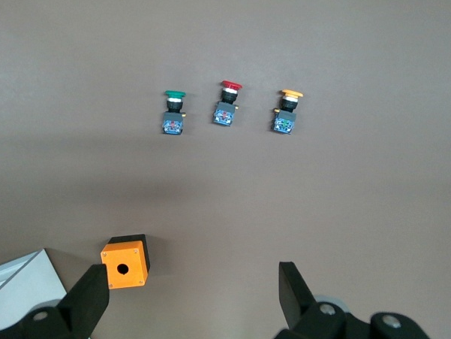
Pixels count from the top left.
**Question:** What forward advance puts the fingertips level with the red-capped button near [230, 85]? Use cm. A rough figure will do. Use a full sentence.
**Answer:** Looking down the gripper's axis, the fingertips are behind the red-capped button near [230, 85] by 37 centimetres.

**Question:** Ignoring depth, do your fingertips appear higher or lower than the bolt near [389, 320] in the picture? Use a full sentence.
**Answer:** The fingertips are higher in the picture.

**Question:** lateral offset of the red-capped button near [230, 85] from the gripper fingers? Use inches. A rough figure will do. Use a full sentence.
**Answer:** Measured sideways from the fingers, the position of the red-capped button near [230, 85] is 2 inches right.

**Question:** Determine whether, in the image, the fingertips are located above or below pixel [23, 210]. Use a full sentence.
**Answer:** The fingertips appear below pixel [23, 210] in the image.

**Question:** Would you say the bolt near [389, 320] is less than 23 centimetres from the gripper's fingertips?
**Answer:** yep

